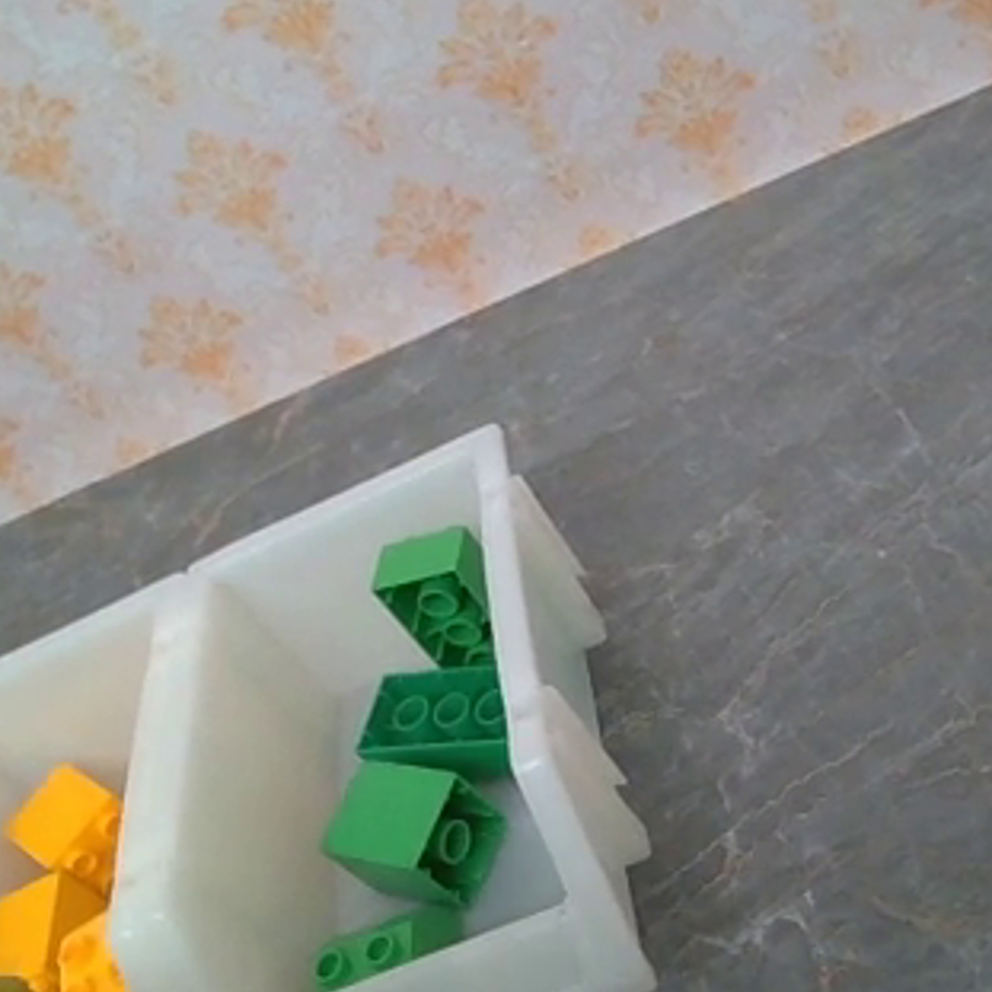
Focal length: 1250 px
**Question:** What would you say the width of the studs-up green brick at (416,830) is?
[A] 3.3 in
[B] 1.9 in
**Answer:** B

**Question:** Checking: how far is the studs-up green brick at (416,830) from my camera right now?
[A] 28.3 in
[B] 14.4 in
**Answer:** B

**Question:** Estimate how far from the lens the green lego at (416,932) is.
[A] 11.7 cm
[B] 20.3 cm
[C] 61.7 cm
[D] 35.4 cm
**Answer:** D

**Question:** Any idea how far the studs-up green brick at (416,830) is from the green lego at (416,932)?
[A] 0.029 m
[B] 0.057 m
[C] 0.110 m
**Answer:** A

